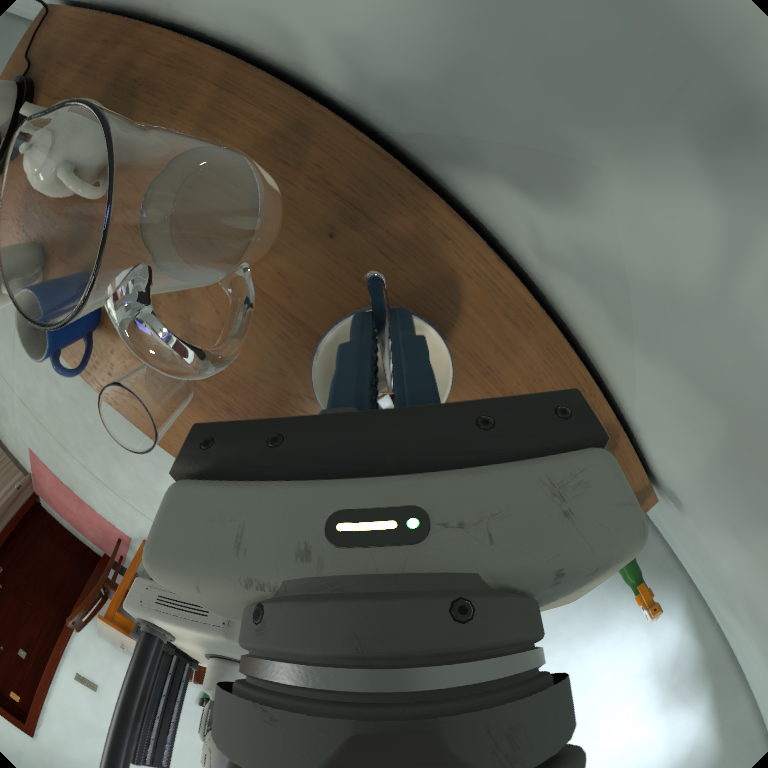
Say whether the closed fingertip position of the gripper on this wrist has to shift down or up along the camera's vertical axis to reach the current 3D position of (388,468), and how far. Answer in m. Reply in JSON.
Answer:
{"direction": "down", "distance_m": 0.047}

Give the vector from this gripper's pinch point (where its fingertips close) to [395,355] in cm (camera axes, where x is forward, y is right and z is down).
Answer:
(-4.0, 0.5, 1.8)

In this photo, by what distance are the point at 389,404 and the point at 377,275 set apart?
127 mm

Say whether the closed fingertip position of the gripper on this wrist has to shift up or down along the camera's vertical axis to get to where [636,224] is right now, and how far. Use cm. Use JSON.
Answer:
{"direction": "up", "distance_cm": 3.7}

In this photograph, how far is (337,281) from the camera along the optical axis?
0.934 feet

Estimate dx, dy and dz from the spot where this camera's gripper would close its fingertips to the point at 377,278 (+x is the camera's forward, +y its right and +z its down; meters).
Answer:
(-0.029, -0.002, -0.016)

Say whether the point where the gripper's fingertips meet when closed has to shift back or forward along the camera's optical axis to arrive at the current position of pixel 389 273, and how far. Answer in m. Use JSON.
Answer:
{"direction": "forward", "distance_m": 0.122}

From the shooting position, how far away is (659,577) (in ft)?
3.03

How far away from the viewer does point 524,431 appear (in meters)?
0.07

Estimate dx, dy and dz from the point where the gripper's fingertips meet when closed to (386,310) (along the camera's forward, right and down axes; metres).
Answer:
(-0.011, 0.002, -0.006)

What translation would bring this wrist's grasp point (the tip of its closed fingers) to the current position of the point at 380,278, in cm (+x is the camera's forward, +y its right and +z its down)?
(-3.0, -0.1, -1.6)

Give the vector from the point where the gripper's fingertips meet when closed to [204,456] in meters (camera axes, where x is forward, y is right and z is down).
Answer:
(-0.089, -0.046, 0.048)

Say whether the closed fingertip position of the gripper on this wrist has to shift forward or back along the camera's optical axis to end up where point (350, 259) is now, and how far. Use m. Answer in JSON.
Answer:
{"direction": "forward", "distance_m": 0.115}

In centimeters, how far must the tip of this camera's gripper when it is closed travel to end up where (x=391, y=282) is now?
14.2

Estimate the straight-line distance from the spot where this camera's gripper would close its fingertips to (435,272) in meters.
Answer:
0.15

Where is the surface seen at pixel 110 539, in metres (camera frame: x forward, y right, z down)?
(1.787, -2.324, 1.321)

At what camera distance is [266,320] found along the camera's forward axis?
0.30m

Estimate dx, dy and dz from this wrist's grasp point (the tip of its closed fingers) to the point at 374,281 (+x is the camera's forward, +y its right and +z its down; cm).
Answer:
(-2.7, -0.4, -1.5)
